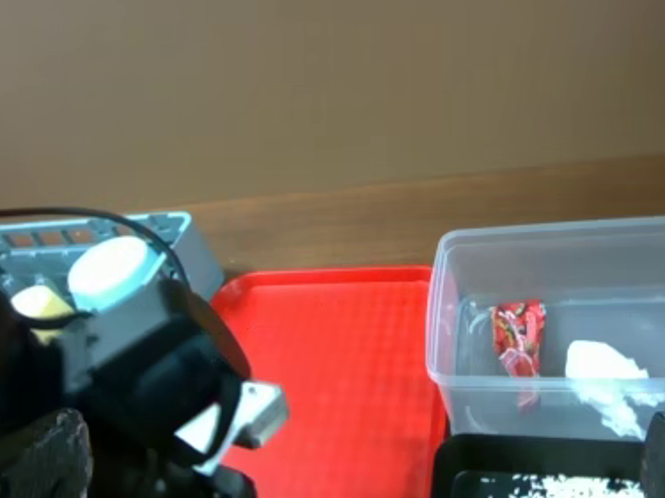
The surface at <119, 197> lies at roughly 97.1 centimetres from the camera.
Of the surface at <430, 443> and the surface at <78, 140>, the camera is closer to the surface at <430, 443>.
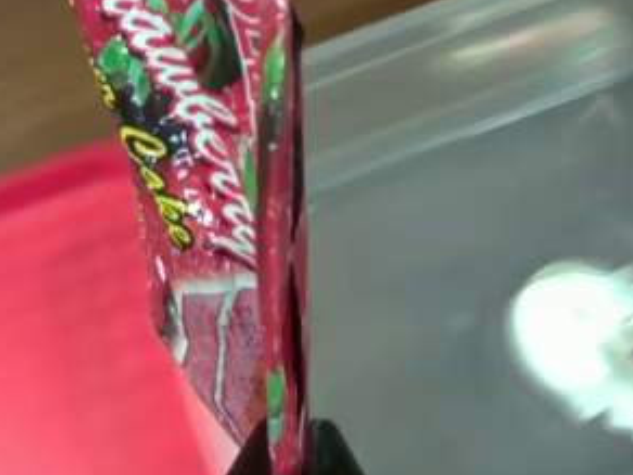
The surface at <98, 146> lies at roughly 34.6 centimetres from the camera.
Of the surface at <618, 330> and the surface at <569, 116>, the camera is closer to the surface at <618, 330>.
